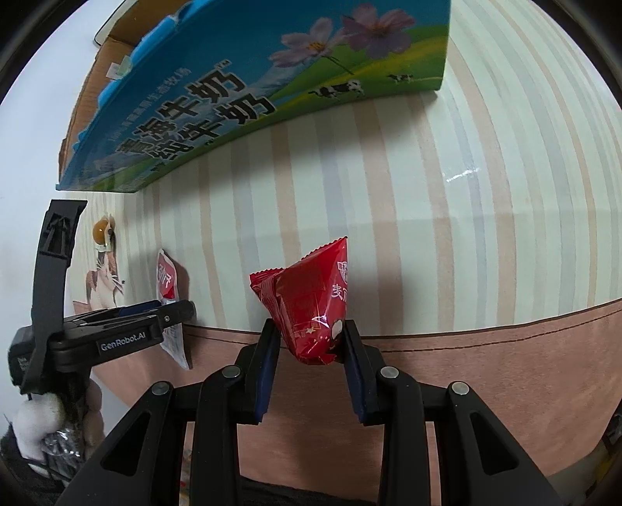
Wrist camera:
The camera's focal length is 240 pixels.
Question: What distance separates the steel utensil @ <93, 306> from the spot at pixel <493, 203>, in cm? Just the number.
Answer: no steel utensil in this image

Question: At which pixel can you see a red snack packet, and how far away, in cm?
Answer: <311, 308>, 9.9 cm

